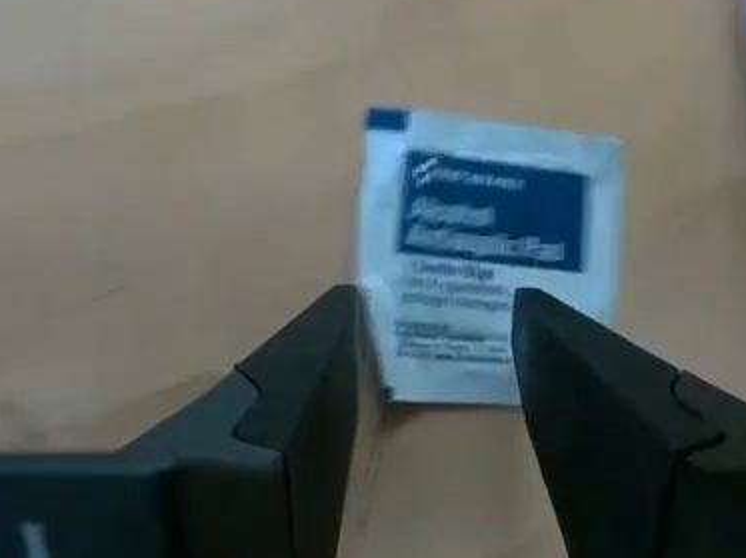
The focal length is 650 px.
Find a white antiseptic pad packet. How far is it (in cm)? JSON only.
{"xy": [489, 197], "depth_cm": 11.9}
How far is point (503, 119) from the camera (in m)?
0.122
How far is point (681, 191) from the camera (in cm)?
13.0
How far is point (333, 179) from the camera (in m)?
0.113
